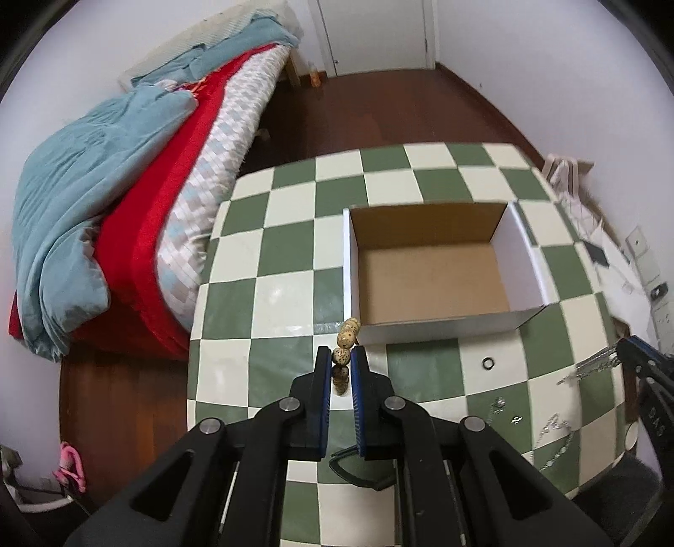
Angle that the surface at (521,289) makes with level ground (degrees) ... 90
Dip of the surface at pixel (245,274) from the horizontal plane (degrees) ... 0
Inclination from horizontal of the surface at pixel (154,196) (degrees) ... 7
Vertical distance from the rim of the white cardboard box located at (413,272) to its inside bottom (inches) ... 2.7
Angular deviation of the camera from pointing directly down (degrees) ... 30
